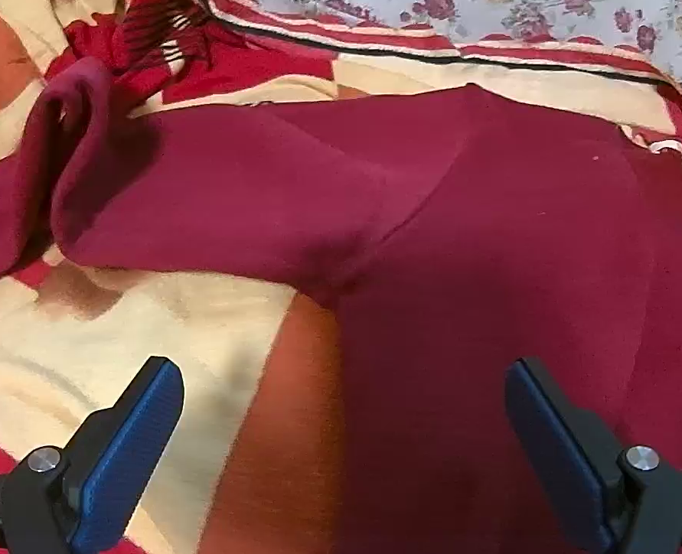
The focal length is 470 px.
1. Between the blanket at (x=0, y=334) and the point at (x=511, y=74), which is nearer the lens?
The blanket at (x=0, y=334).
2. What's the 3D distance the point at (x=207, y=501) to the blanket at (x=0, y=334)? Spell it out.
Thirteen centimetres.
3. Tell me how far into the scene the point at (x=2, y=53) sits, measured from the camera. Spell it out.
Twenty-four centimetres.
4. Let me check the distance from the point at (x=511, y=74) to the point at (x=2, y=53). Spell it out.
Thirty-seven centimetres.
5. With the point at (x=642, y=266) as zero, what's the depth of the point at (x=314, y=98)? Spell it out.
Ten centimetres.
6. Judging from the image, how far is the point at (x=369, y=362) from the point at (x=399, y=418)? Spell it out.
Two centimetres.
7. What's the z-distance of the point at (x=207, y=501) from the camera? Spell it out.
Fourteen centimetres.
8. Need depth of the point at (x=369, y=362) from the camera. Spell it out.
Sixteen centimetres.
